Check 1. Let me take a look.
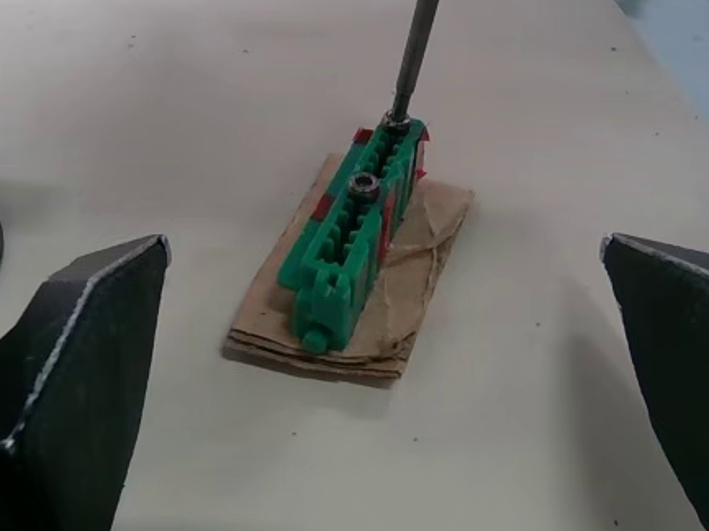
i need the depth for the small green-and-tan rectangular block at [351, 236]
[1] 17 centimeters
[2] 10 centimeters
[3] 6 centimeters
[2] 10 centimeters
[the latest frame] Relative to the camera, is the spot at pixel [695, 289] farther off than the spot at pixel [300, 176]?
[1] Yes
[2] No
[2] No
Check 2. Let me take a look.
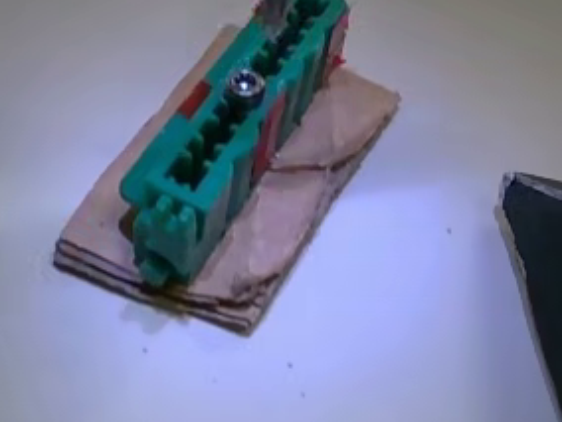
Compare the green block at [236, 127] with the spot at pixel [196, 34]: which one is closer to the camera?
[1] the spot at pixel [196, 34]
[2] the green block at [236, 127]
[2] the green block at [236, 127]
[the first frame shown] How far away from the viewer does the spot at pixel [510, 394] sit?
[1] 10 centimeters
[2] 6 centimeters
[1] 10 centimeters
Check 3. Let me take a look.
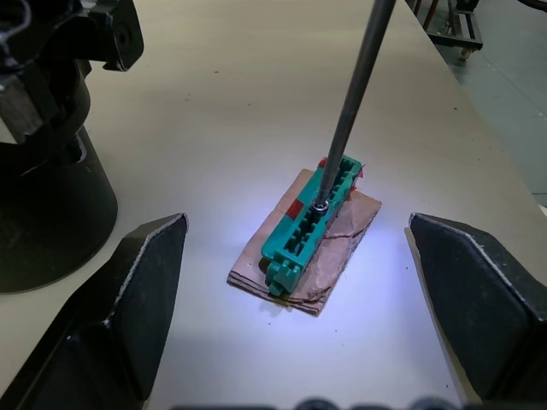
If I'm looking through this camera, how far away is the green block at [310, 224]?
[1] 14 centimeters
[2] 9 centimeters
[2] 9 centimeters
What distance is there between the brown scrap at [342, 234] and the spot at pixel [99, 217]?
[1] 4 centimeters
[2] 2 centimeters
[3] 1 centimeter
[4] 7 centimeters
[4] 7 centimeters
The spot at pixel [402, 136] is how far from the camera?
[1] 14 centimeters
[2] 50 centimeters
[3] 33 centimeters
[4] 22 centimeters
[1] 14 centimeters
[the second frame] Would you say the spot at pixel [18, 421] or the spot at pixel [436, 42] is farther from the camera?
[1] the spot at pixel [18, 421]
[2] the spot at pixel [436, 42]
[2] the spot at pixel [436, 42]
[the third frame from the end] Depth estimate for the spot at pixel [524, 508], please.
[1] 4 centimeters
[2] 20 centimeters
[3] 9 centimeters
[3] 9 centimeters
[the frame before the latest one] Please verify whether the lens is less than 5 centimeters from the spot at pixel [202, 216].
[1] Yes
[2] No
[2] No
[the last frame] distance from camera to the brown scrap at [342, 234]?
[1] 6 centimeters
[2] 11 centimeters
[2] 11 centimeters
